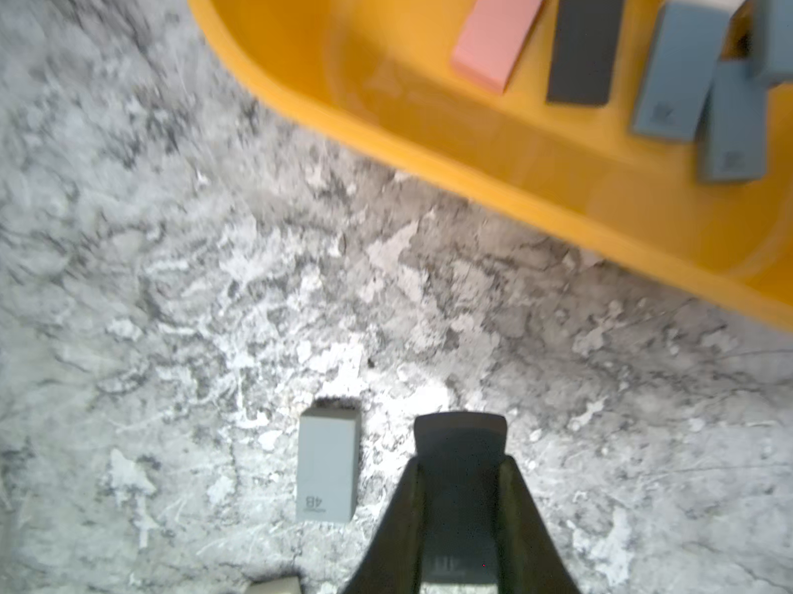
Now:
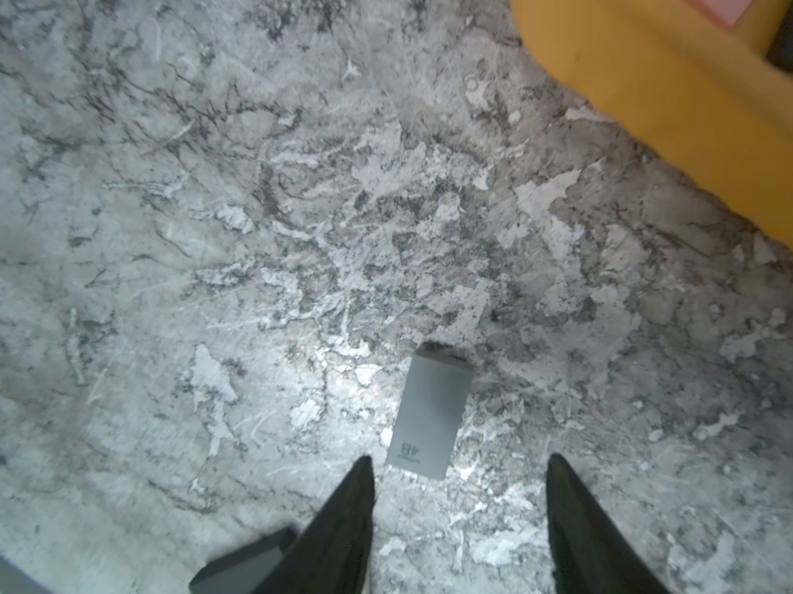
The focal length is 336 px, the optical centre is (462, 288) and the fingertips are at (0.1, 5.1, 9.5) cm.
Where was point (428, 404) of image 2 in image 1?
[323, 457]
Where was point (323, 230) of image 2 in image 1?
[205, 322]
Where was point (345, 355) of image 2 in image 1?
[246, 428]
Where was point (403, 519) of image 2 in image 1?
[329, 565]
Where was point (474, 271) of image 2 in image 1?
[345, 328]
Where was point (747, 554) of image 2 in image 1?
[641, 522]
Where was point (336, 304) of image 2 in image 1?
[229, 385]
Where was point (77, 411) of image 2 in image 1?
[10, 537]
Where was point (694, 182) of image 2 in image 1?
[512, 215]
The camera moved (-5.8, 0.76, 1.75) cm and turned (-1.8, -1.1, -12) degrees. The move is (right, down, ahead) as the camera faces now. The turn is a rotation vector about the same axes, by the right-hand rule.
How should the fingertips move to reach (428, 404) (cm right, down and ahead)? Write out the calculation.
Match in image 1: (323, 457)
Lens distortion: small
Without the rotation = (323, 457) rotated by (1.8, 1.1, 12) degrees = (302, 412)
Shift in x = 302 - 428 = -126 px
Pixels from centre = 302 - 462 = -160 px
Depth = (focal length * move right - pixels from centre * move ahead) / shift = (336 * (-5.8) - (-160) * 1.75) / (-126) = (-1948.8 - (-280)) / (-126) = -1668.8 / (-126) = 13.2 cm
Right of the camera ≈ -1.4 cm
Down from the camera ≈ 4.3 cm
Offset = (right, down, depth) - fingertips = (-1.4, 4.3, 13.2) - (0.1, 5.1, 9.5) = (-1.5, -0.8, 3.7) cm
Between the fingers? no
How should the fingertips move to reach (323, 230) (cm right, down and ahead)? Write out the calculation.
Match in image 1: (205, 322)
Lens distortion: small
Without the rotation = (205, 322) rotated by (1.8, 1.1, 12) degrees = (215, 258)
Shift in x = 215 - 323 = -108 px
Pixels from centre = 215 - 462 = -247 px
Depth = (focal length * move right - pixels from centre * move ahead) / shift = (336 * (-5.8) - (-247) * 1.75) / (-108) = (-1948.8 - (-432.25)) / (-108) = -1516.55 / (-108) = 14.0 cm
Right of the camera = (x - centre x) * depth / focal length = (323 - 462) * 14.0 / 336 = -5.8 cm
Down from the camera = (y - centre y) * depth / focal length = (230 - 288) * 14.0 / 336 = -2.4 cm
Offset = (right, down, depth) - fingertips = (-5.8, -2.4, 14.0) - (0.1, 5.1, 9.5) = (-5.9, -7.5, 4.5) cm
Between the fingers? no
